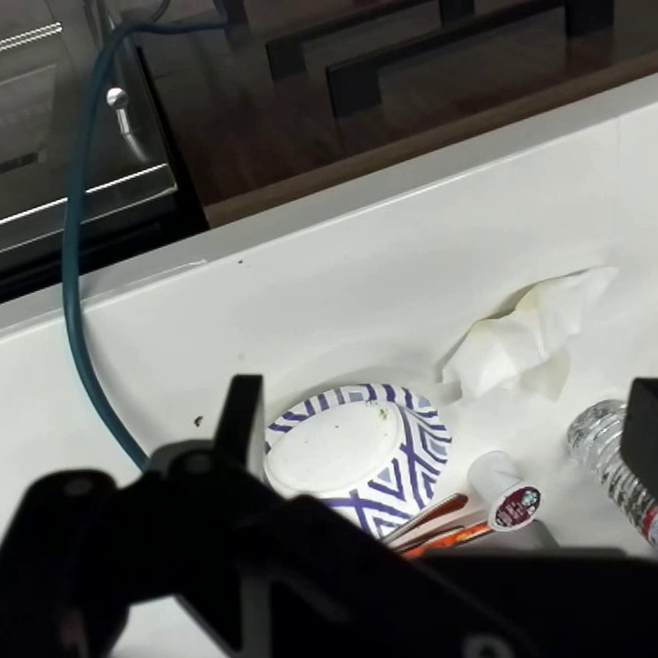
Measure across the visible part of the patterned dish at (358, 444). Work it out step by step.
Actual size ≈ 12.3 cm
Edge pixels: (284, 414), (435, 483)
Apparent size = √((435 - 284)² + (483 - 414)²) = 166 px
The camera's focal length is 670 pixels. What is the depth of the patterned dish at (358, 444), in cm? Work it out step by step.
Distance from the camera = focal length · actual size / apparent size = 670 · 12.3 / 166 = 49.6 cm
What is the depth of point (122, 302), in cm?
37.6
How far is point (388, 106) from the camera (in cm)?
48.1
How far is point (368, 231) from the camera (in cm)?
39.8
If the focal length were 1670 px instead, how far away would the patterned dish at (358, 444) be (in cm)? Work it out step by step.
Distance from the camera = focal length · actual size / apparent size = 1670 · 12.3 / 166 = 123.7 cm
